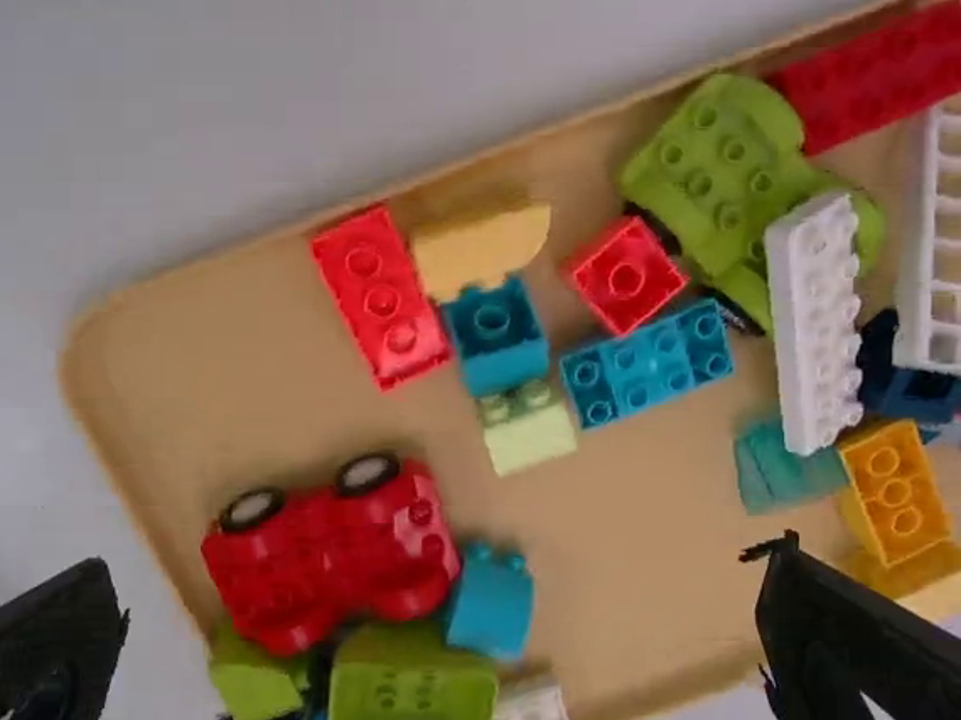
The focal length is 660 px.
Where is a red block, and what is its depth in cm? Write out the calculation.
Pixel: (366, 267)
Opposite edges: (344, 222), (419, 372)
Span in the image = √((419 - 344)² + (372 - 222)²) = 168 px
Physical span ≈ 6.4 cm
Depth = focal length · physical span / span in the image = 660 · 6.4 / 168 = 25.1 cm
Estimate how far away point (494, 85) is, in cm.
24.8
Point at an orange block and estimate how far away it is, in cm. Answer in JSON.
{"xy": [891, 503], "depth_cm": 27.6}
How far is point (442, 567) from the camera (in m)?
0.268
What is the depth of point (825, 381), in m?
0.251
